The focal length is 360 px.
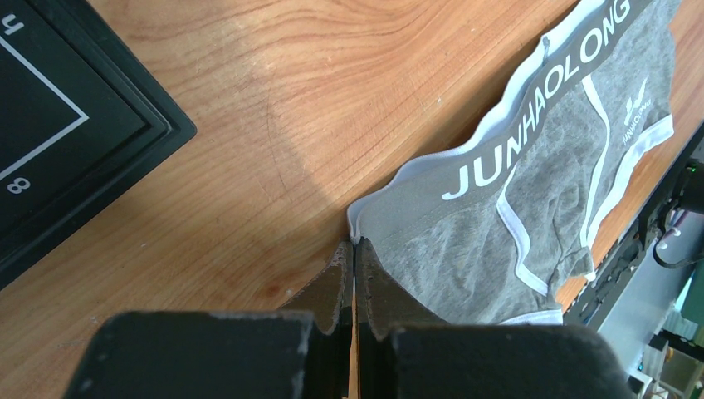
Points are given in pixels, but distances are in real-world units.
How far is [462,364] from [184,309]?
112 millimetres

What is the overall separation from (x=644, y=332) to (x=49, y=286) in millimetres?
883

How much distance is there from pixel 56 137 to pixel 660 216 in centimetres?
57.8

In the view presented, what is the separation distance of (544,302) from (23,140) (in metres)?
0.303

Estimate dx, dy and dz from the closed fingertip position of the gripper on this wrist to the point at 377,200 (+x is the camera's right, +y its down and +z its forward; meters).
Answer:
(0.009, -0.018, 0.004)

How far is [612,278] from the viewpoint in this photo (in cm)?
42.5

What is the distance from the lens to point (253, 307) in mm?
135

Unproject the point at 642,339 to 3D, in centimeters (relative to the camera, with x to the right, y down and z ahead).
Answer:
(54.2, 26.1, 67.8)

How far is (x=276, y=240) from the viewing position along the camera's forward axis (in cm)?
13.3

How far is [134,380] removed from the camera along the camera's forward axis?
0.030 metres

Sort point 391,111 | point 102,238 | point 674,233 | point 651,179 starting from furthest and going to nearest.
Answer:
point 674,233, point 651,179, point 391,111, point 102,238

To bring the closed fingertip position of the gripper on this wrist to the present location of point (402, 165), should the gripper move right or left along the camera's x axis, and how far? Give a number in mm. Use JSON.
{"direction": "right", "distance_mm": 21}

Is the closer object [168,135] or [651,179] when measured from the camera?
[168,135]

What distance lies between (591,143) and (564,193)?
4.2 centimetres

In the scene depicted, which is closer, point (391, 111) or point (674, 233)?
point (391, 111)

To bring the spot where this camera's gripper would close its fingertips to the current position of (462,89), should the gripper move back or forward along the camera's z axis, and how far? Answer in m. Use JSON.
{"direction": "forward", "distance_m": 0.020}

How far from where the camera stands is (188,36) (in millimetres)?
97

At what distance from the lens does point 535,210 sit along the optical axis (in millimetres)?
233

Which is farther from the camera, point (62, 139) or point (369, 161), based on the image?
point (369, 161)

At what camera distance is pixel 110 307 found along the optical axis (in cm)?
10.5

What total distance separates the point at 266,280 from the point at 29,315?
0.066 meters

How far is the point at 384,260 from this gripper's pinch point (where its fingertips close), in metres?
0.023

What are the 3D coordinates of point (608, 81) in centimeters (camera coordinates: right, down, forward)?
(17.3, -8.4, 24.6)

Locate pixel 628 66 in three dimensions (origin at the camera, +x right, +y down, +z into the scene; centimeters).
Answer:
(19.5, -9.8, 25.6)

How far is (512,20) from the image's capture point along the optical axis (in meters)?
0.176

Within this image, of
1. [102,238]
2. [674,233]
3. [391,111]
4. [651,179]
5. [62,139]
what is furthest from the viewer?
[674,233]

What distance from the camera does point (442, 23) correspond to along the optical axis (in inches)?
5.89
